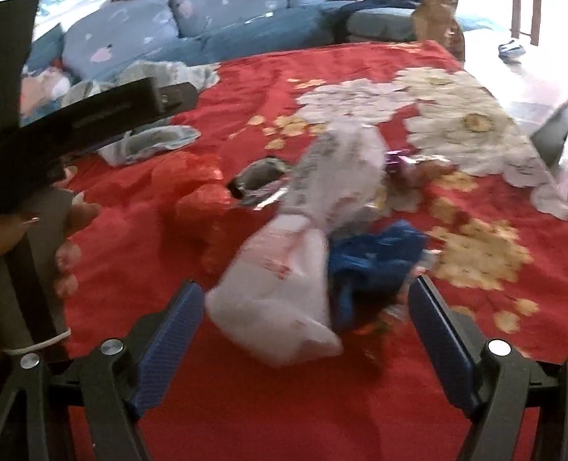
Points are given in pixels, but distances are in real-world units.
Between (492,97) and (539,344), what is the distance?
0.349 meters

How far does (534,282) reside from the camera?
0.555 ft

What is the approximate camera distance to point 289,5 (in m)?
2.221

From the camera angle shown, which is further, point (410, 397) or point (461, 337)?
point (410, 397)

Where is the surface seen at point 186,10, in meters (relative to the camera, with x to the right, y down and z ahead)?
(-0.792, -1.694, 1.929)

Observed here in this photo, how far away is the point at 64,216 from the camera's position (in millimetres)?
148

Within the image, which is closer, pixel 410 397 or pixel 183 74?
pixel 410 397

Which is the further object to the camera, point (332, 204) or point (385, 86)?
point (385, 86)

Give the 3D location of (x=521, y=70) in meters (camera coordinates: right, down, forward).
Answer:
(0.851, -0.560, 0.774)

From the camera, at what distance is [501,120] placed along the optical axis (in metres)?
0.295

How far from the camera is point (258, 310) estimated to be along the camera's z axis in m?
0.152

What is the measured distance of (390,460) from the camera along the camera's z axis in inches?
4.88

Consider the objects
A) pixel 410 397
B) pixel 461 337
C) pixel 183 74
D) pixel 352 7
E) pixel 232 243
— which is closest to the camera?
pixel 461 337

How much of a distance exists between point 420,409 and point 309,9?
8.036 ft

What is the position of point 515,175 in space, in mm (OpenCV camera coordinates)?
(222, -49, 240)

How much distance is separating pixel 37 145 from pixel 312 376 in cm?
18.4

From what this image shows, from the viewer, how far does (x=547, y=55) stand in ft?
2.897

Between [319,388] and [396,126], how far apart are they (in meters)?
0.290

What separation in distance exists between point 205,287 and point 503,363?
0.657 feet

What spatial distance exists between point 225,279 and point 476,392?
13.3 centimetres

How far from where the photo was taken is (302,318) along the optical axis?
0.149m

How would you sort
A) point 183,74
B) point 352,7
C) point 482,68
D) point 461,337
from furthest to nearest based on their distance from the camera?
point 352,7
point 482,68
point 183,74
point 461,337

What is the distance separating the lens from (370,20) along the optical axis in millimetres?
1560
